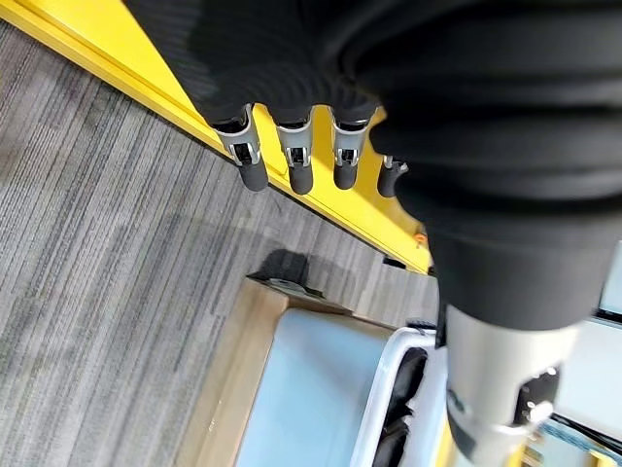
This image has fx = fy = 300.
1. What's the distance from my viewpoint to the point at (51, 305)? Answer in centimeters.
about 44.5 cm
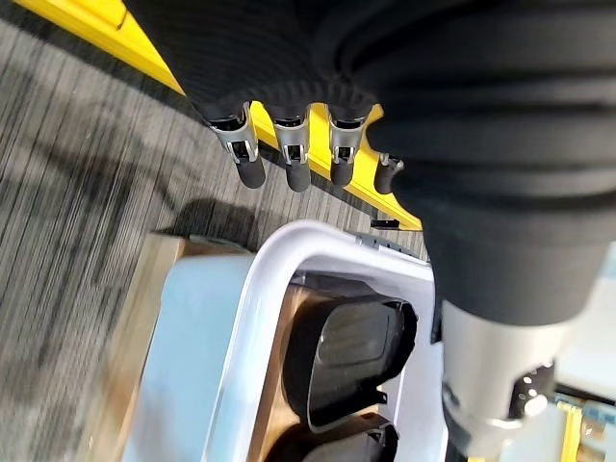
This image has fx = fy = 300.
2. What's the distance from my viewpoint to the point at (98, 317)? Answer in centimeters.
about 43.4 cm
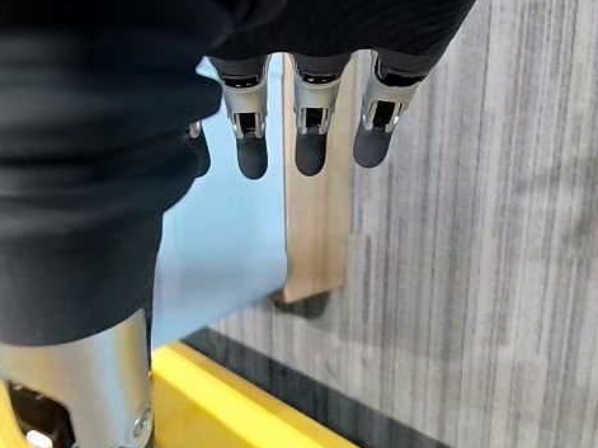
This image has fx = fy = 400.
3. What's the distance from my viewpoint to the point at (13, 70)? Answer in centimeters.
about 4.2 cm
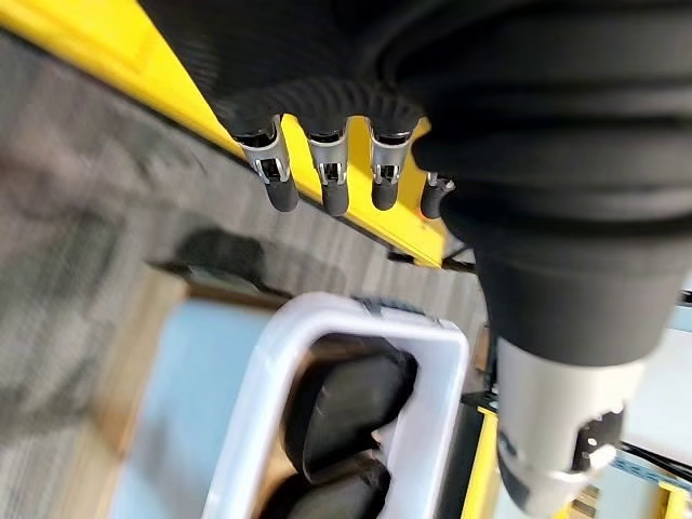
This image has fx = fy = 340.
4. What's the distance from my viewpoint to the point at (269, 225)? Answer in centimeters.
about 62.2 cm
